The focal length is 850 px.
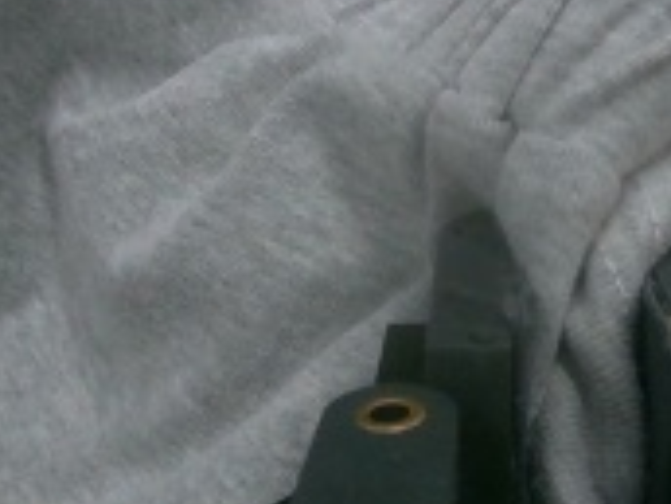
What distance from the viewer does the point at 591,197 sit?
0.284 ft

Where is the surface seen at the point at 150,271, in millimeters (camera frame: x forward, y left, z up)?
(113, 23, -2)

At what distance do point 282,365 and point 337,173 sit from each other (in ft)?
0.08

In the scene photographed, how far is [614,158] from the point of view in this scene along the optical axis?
88mm

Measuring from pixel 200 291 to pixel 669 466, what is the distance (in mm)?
60

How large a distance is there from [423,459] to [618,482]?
0.03 meters

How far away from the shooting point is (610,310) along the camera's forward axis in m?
0.08

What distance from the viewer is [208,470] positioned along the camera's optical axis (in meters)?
0.10

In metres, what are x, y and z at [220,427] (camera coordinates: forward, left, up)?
(0.107, 0.013, -0.021)

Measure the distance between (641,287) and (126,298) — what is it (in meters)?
0.07

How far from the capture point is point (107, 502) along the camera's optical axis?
11.2cm

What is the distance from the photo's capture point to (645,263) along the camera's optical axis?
0.09m

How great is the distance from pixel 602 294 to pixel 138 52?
0.08 meters

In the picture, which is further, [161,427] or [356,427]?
[161,427]

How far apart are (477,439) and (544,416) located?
0.041ft

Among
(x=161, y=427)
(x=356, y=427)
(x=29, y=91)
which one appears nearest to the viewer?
(x=356, y=427)

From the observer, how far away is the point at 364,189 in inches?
4.24

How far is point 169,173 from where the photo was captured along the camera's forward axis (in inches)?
4.71

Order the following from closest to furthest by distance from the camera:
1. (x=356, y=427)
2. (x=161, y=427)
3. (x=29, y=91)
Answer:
(x=356, y=427)
(x=161, y=427)
(x=29, y=91)

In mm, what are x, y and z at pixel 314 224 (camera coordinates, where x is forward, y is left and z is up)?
(108, 2, 3)

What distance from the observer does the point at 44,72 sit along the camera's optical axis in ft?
0.43
